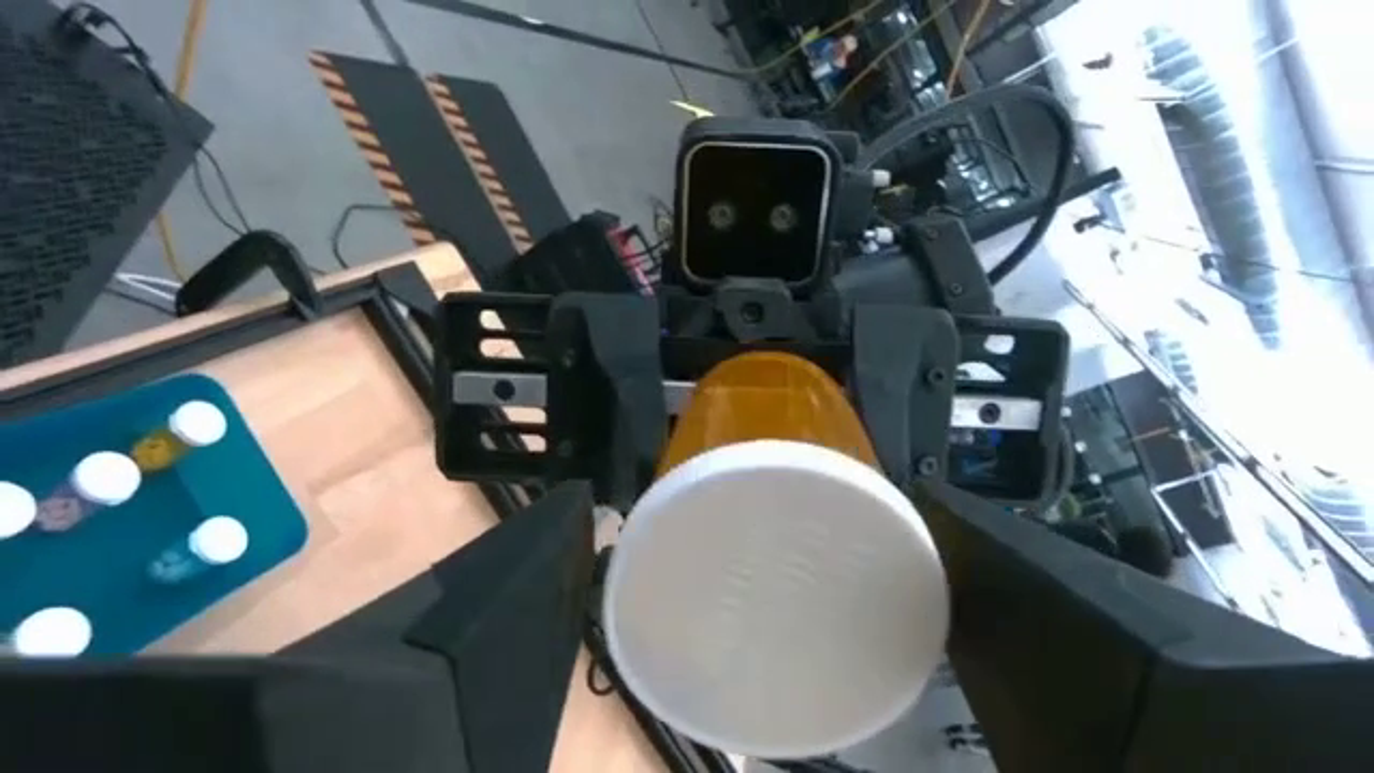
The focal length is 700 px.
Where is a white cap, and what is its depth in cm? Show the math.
Pixel: (780, 591)
Endpoints: (604, 599), (947, 599)
Apparent size = 947 - 604 = 343 px
True size ≈ 4.2 cm
Depth = focal length · true size / apparent size = 700 · 4.2 / 343 = 8.6 cm
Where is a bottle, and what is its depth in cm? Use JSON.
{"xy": [211, 546], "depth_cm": 38.6}
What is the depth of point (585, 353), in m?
0.190
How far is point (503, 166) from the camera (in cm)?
261.6
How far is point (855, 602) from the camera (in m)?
0.084
